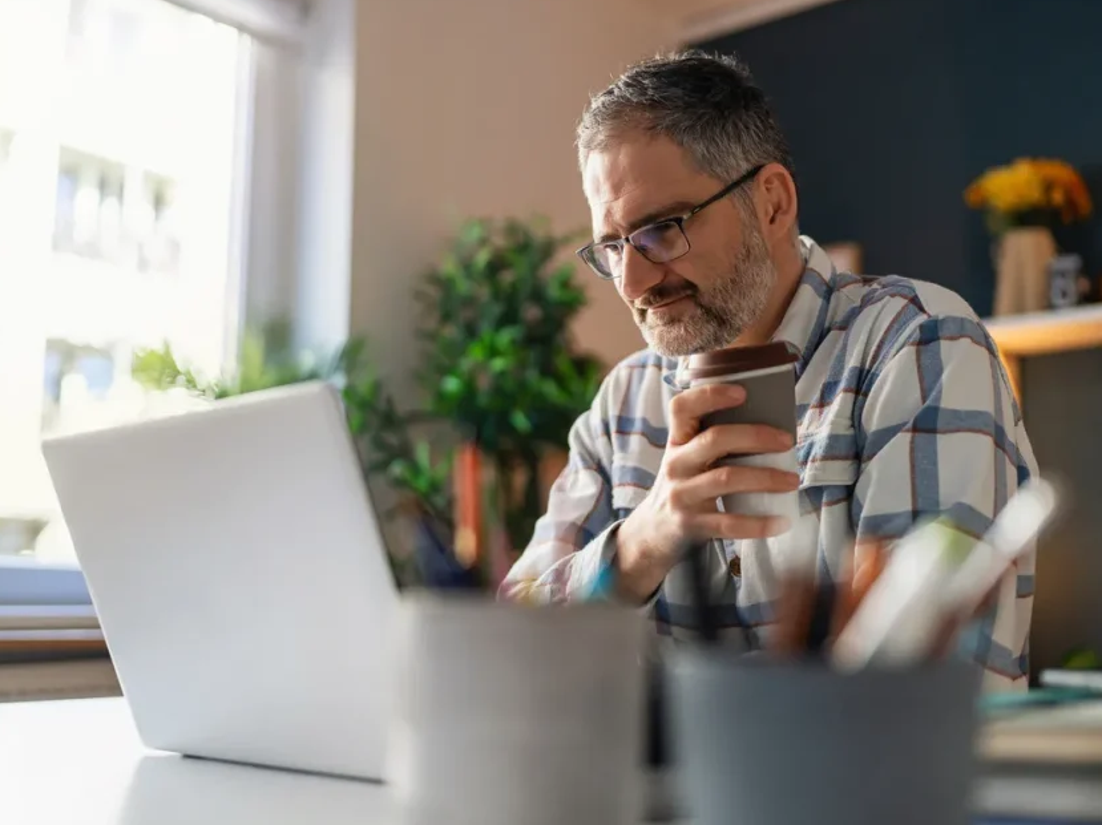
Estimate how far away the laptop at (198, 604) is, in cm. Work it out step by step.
Opposite edges: (245, 394), (357, 779)
Physical size ~ 27.3 cm
Apparent size = sqrt((357 - 245)**2 + (779 - 394)**2) = 401 px
Focal length ~ 1160 px
Depth = focal length * physical size / apparent size = 1160 * 27.3 / 401 = 79.0 cm
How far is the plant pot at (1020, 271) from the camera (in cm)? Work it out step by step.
Opposite edges: (1027, 226), (1022, 313)
Physical size ~ 21.4 cm
Apparent size = sqrt((1027 - 1022)**2 + (313 - 226)**2) = 87 px
Depth = focal length * physical size / apparent size = 1160 * 21.4 / 87 = 285.3 cm
